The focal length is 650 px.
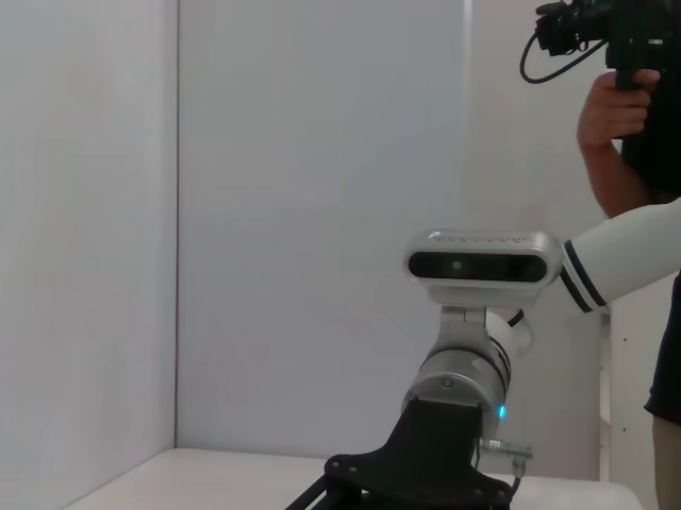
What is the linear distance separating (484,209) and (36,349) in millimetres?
1227

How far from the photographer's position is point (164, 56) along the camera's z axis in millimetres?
863

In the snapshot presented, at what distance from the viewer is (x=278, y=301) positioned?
2.841 feet

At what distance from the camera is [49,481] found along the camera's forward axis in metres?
0.645

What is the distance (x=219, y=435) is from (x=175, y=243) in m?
0.269

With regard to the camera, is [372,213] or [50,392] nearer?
[50,392]

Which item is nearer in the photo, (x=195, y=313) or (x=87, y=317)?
(x=87, y=317)

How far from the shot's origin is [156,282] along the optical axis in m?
0.846

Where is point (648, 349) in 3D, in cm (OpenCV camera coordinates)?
(75.9, 22.1, 157.8)

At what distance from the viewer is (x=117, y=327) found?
2.495 ft

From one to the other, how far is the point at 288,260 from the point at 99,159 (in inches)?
10.57

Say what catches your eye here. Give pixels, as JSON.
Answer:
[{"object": "person", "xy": [633, 118]}]

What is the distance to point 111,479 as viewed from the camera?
0.751 meters

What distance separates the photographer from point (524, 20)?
159.9 cm

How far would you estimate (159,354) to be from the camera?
0.854 m

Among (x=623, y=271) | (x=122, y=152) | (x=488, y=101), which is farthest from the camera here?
(x=488, y=101)

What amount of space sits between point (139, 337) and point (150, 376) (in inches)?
2.32

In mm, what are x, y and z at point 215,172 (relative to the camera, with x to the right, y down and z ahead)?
(-161, -116, 884)
